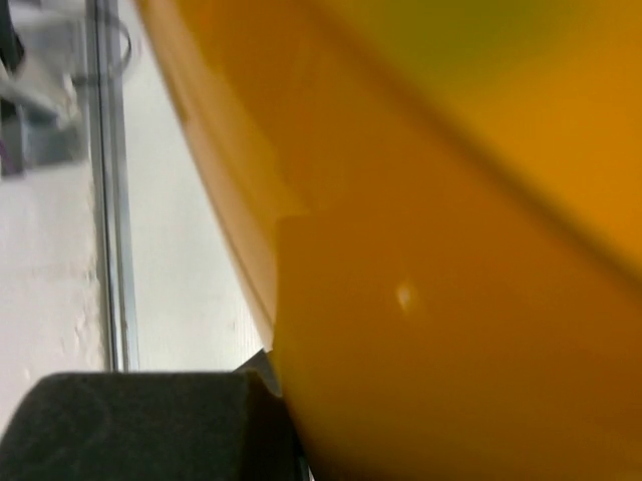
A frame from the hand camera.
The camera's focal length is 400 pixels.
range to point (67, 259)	47.3 cm
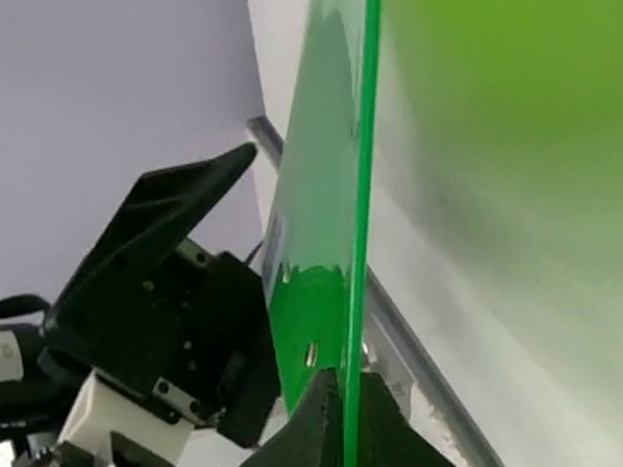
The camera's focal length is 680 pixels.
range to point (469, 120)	31.5 cm
